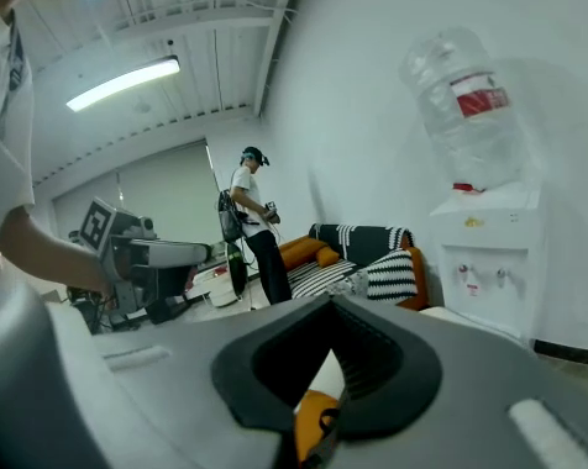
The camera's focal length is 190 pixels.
(1) Can you tell how far pixel <455, 212> is from the camera?
Options: 18 centimeters | 37 centimeters
Solution: 37 centimeters
(2) Range to pixel <198, 135>?
Options: 559 centimeters | 73 centimeters | 283 centimeters | 144 centimeters
Solution: 283 centimeters
(3) Camera-to-pixel <362, 61> range?
Options: 176 centimeters | 112 centimeters | 72 centimeters
Solution: 72 centimeters
(4) What's nearer the camera in this picture, pixel <339, 254> or pixel <340, 128>?
Options: pixel <339, 254> | pixel <340, 128>
Solution: pixel <340, 128>
(5) depth of pixel <227, 291>
Options: 25 centimeters | 119 centimeters | 54 centimeters | 262 centimeters
Solution: 262 centimeters
